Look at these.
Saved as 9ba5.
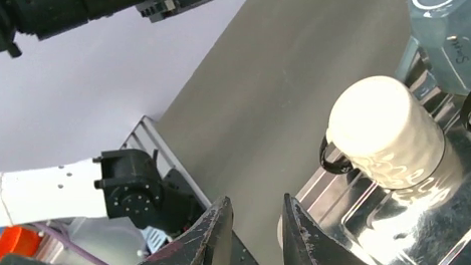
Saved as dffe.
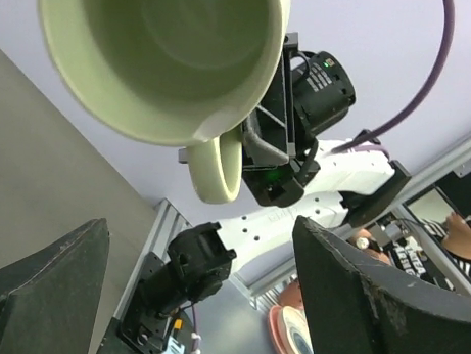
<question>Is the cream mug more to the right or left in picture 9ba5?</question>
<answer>Right</answer>
